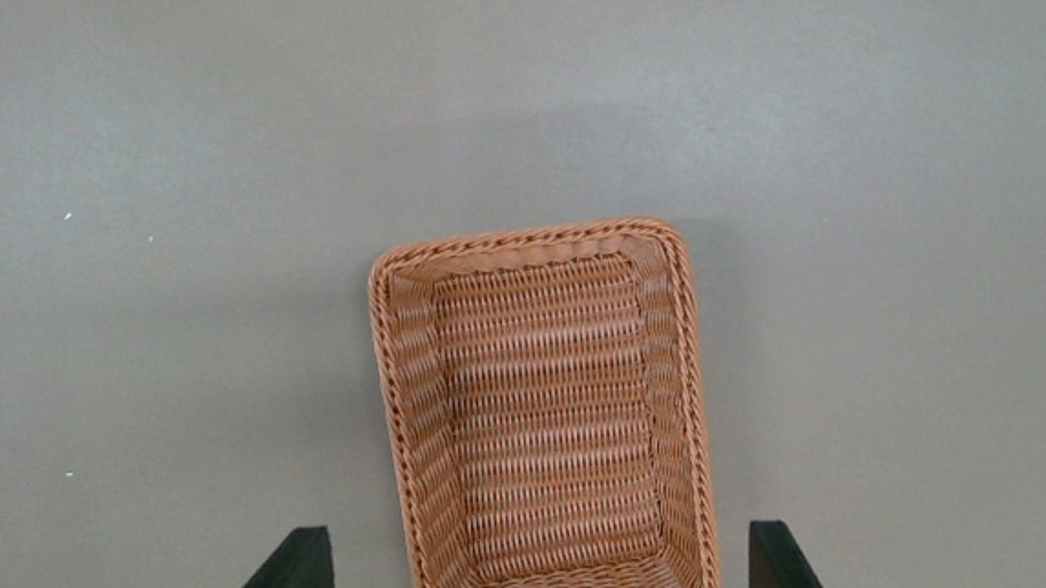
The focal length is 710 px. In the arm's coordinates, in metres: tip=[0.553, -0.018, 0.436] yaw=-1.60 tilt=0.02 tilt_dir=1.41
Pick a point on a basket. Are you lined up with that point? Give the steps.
Basket: pixel (537, 349)
Spot straight below the gripper: (582, 292)
Gap right in the image ≈ -0.038 m
Gap up in the image ≈ -0.047 m
Image right, in the arm's axes = (cos(yaw), sin(yaw)) = (cos(-1.60), sin(-1.60)) = (-0.029, -1.000)
Image up, in the arm's axes = (-sin(yaw), cos(yaw)) = (1.000, -0.029)
Move = gap right × image right + gap up × image up = -0.038 × (-0.029, -1.000) + (-0.047) × (1.000, -0.029) = (-0.046, 0.039) m
New position = tip + move = (0.553, -0.018) + (-0.046, 0.039) = (0.507, 0.021) m
Length of the move = √((-0.046)² + 0.039²) = 0.060 m
Lined up (within 0.02 m)? 0.060 ≥ 0.02, so no
